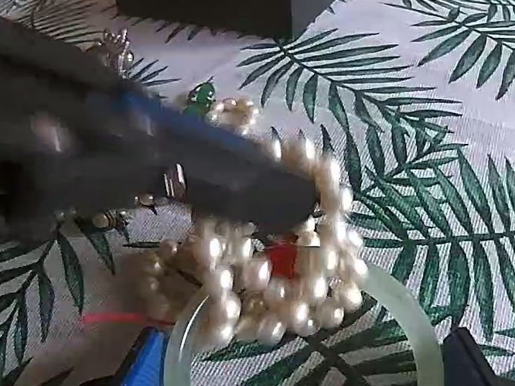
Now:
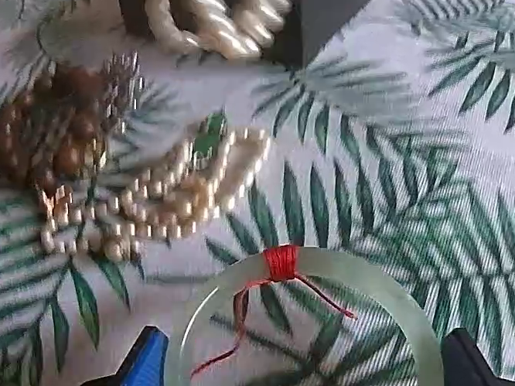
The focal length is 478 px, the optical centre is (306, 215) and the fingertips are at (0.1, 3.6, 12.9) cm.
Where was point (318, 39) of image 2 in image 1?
[307, 12]
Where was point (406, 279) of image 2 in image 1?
[393, 241]
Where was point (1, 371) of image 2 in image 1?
out of view
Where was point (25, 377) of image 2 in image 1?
[10, 344]
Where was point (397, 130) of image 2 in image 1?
[385, 97]
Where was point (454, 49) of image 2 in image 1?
[445, 21]
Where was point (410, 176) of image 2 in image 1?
[398, 141]
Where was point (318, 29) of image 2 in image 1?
[308, 1]
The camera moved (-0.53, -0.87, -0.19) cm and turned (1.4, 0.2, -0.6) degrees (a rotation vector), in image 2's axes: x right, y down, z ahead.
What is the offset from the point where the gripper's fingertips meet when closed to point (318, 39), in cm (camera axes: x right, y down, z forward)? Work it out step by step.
Match in image 1: (307, 12)
Lens distortion: too large to triangulate
Depth ≈ 23.8 cm
Right of the camera ≈ 0.6 cm
Down from the camera ≈ -9.2 cm
Offset = (right, down, depth) − fingertips = (0.6, -9.2, 23.8) − (0.1, 3.6, 12.9) = (0.5, -12.8, 10.9) cm
Would the fingertips close on that exact spot? no
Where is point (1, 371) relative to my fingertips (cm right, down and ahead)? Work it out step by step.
Match in image 1: out of view, so can't triangulate
Depth ≈ 12.9 cm
Right of the camera ≈ -10.1 cm
Down from the camera ≈ 5.2 cm
Offset = (right, down, depth) − fingertips = (-10.1, 5.2, 12.9) − (0.1, 3.6, 12.9) = (-10.2, 1.6, 0.0) cm
Would the fingertips close on that exact spot? no
